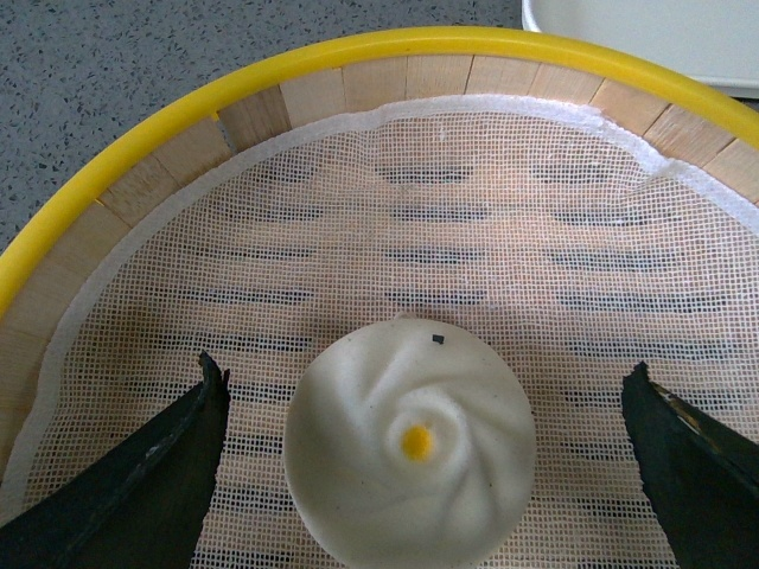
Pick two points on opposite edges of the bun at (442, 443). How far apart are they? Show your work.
True span ≈ 5.1 cm
Edge pixels: (285, 443), (535, 443)
Span in pixels = 535 - 285 = 250 px
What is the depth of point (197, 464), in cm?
8.3
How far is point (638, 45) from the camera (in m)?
0.198
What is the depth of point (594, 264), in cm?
13.4
